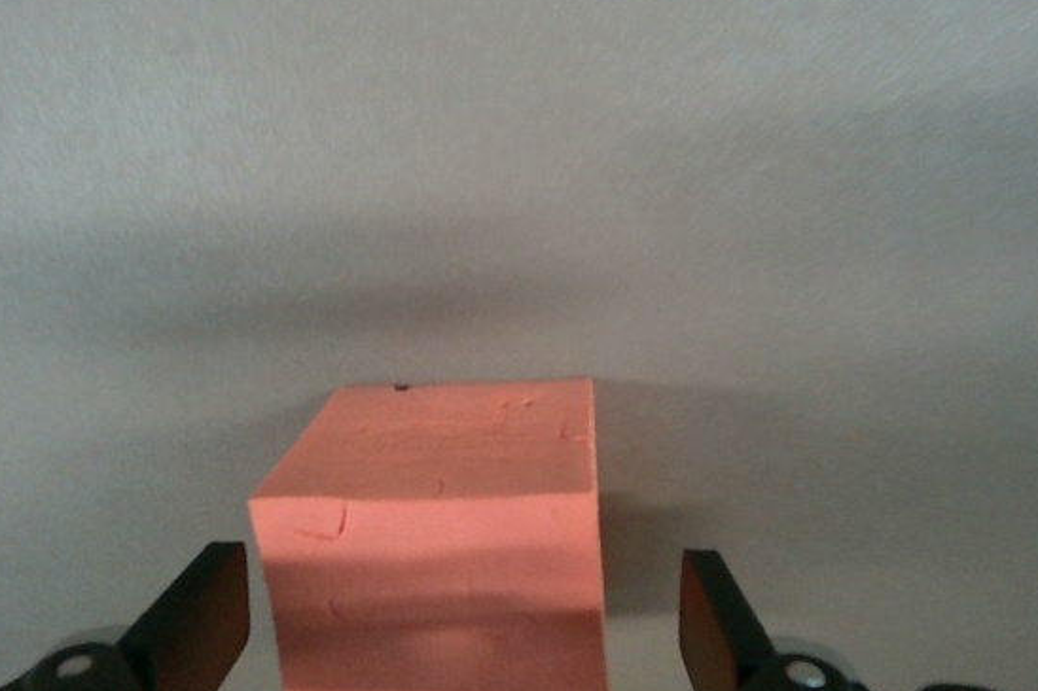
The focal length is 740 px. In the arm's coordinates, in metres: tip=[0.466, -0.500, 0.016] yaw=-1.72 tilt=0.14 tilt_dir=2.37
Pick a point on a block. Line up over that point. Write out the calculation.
Block: pixel (427, 517)
Spot straight below the gripper: (465, 590)
Error right in the picture ≈ 0.000 m
Error up in the picture ≈ 0.037 m
Picture right, in the arm's axes = (cos(yaw), sin(yaw)) = (cos(-1.72), sin(-1.72)) = (-0.149, -0.989)
Picture up, in the arm's axes = (-sin(yaw), cos(yaw)) = (0.989, -0.149)
Move = error right × picture right + error up × picture up = 0.000 × (-0.149, -0.989) + 0.037 × (0.989, -0.149) = (0.037, -0.006) m
New position = tip + move = (0.466, -0.500) + (0.037, -0.006) = (0.503, -0.506) m
Distance to move = √(0.037² + (-0.006)²) = 0.037 m
Lined up before moving (within 0.02 m)? 0.037 ≥ 0.02, so no
